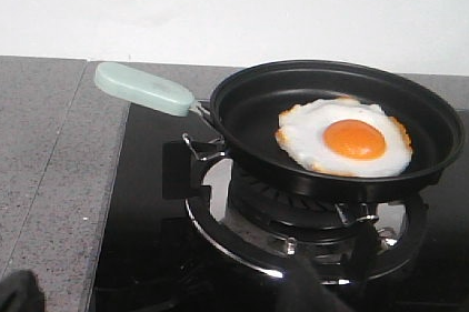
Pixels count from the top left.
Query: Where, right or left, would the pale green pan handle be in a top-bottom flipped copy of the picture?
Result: Left.
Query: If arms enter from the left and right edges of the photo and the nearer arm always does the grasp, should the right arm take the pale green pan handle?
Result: No.
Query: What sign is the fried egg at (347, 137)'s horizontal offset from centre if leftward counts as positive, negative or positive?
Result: Negative.
